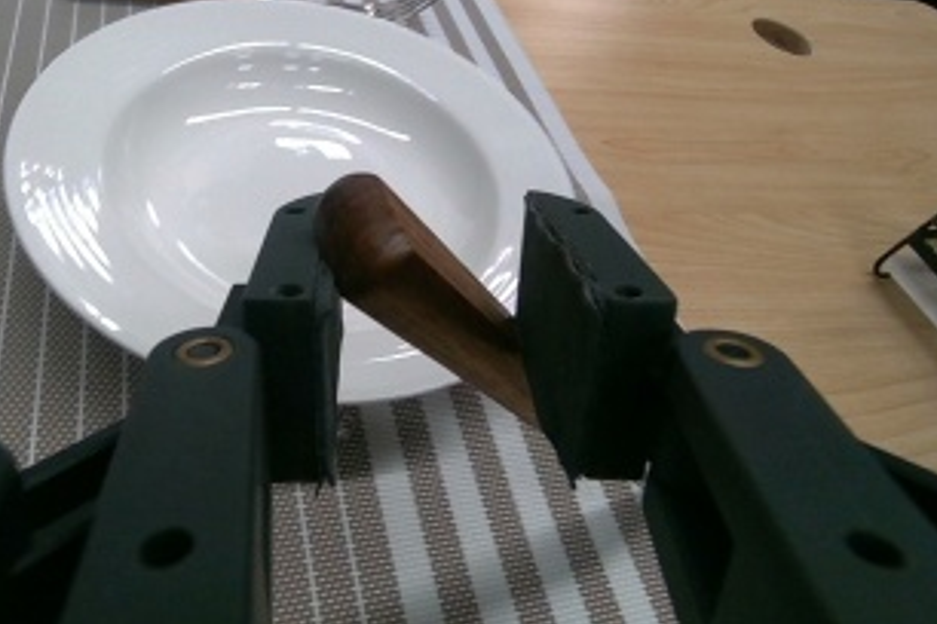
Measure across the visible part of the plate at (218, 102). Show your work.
Actual span: about 20.9 cm
Edge pixels: (7, 200), (541, 130)
Apparent span = sqrt((541 - 7)^2 + (200 - 130)^2) = 539 px
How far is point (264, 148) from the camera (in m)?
0.289
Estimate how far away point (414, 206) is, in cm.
28.8
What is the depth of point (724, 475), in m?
0.063
